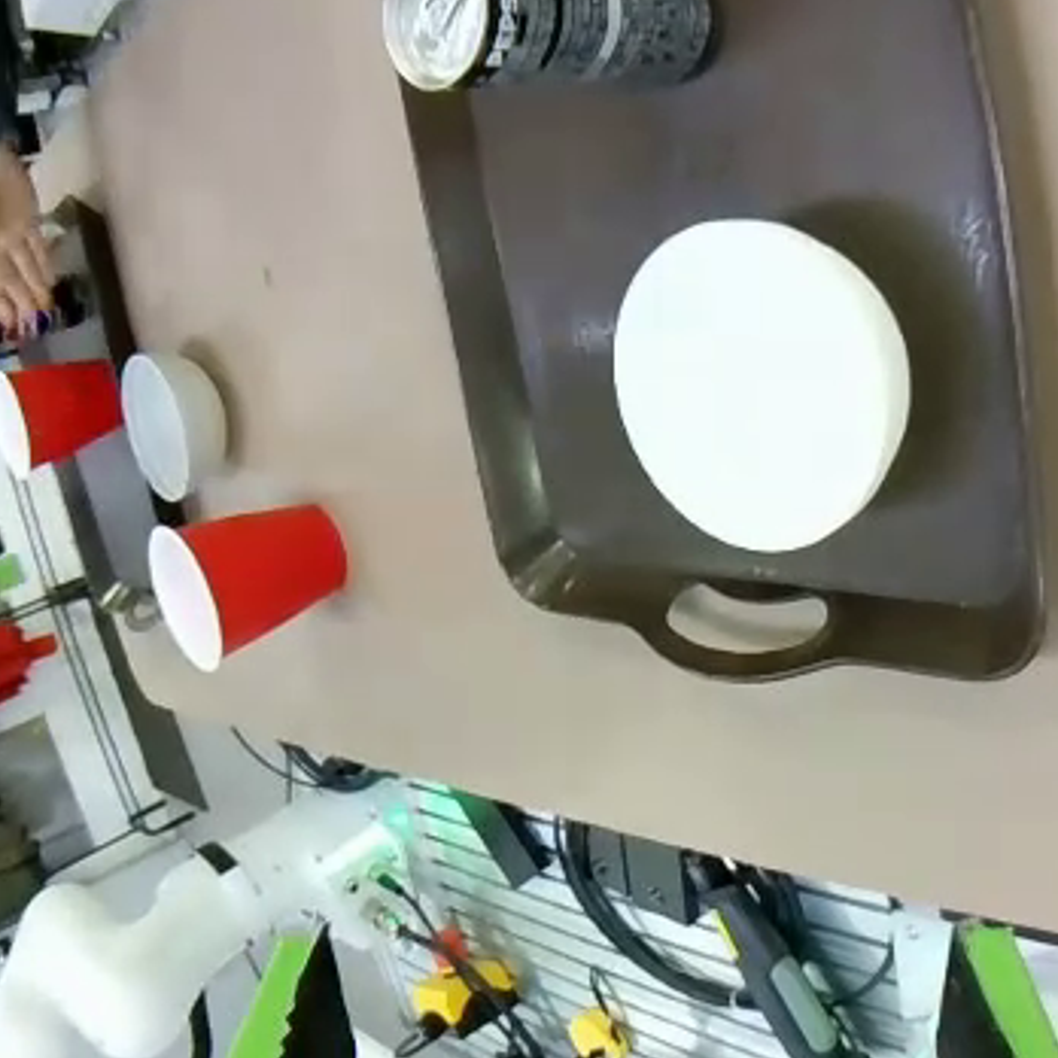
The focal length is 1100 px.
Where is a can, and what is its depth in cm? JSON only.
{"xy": [481, 10], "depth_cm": 28.7}
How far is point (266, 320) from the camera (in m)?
0.684
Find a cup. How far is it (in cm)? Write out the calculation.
Position in the image: (232, 579)
Edge pixels: (215, 520), (282, 625)
Apparent span = sqrt((282 - 215)^2 + (625 - 520)^2) = 125 px
Real span: about 8.0 cm
Distance from the camera = focal length * real span / apparent span = 1100 * 8.0 / 125 = 70.4 cm
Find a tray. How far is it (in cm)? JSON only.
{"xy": [834, 123], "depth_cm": 35.1}
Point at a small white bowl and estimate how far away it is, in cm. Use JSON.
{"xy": [177, 427], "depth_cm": 73.3}
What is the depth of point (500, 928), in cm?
108.4
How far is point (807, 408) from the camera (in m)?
0.342
